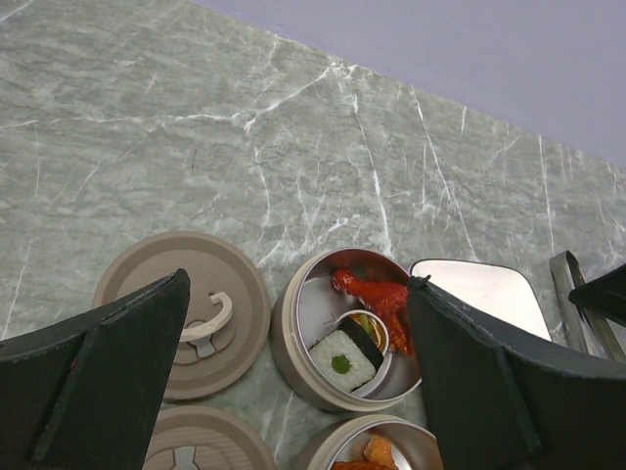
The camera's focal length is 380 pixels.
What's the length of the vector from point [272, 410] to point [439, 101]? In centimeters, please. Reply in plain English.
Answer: It comes to 45.2cm.
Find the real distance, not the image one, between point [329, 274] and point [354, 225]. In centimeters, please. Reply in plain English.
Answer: Somewhere around 7.2cm.
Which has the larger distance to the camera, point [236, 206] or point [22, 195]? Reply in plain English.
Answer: Farther: point [236, 206]
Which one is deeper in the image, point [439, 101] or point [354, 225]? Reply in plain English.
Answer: My answer is point [439, 101].
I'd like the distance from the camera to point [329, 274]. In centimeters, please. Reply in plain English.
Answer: Estimated at 31.7cm.
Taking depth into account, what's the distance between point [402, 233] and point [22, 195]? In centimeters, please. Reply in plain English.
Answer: It comes to 32.0cm.
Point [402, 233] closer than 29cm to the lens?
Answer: no
